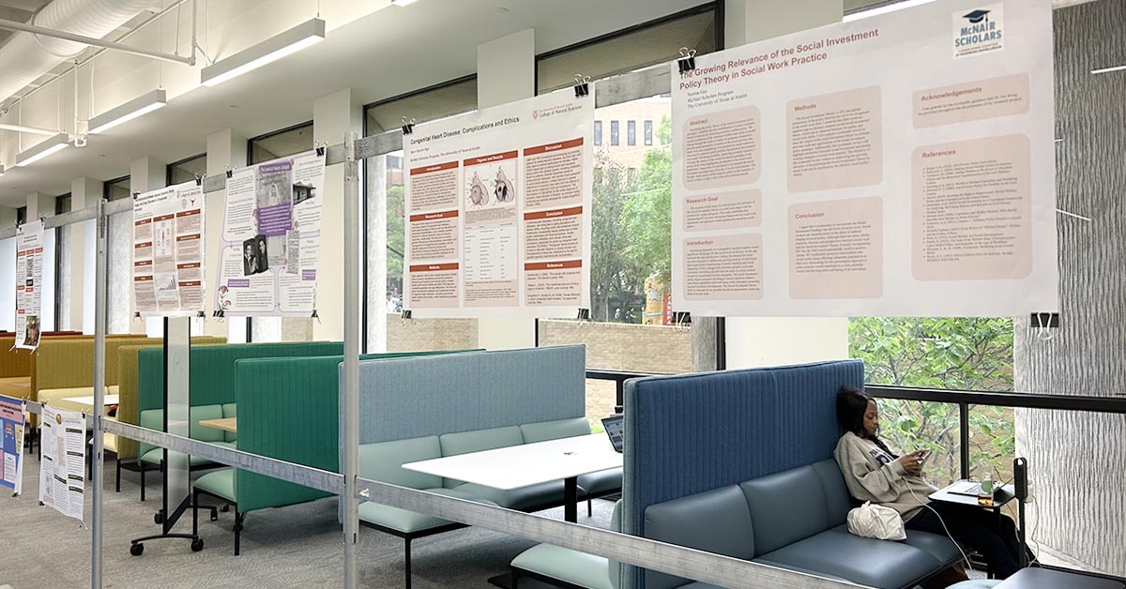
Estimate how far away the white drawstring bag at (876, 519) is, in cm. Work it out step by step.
Edges: (847, 516), (904, 526)
Actual size ≈ 25.6 cm
Apparent size = √((904 - 847)² + (526 - 516)²) = 58 px
Focal length ≈ 840 px
Distance = focal length · actual size / apparent size = 840 · 25.6 / 58 = 370.8 cm
